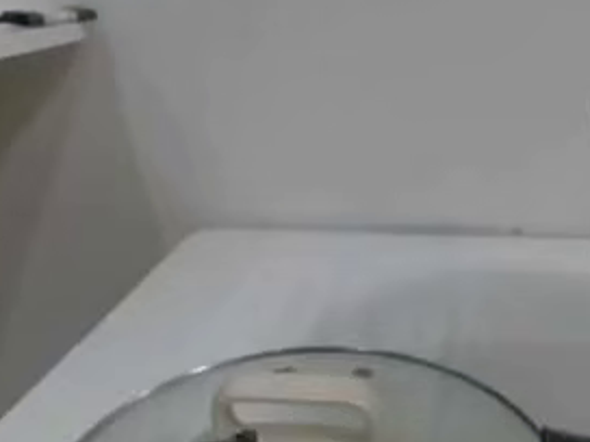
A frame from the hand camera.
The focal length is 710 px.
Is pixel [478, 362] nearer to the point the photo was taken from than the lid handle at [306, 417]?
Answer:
No.
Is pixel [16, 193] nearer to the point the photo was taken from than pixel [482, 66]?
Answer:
No.
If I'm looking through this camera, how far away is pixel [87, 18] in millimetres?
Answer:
730 millimeters.
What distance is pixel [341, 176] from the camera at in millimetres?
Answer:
720 millimeters.
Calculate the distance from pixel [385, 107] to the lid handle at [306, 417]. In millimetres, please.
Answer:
403 millimeters.
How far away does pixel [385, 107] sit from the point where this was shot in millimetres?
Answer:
686 millimeters.
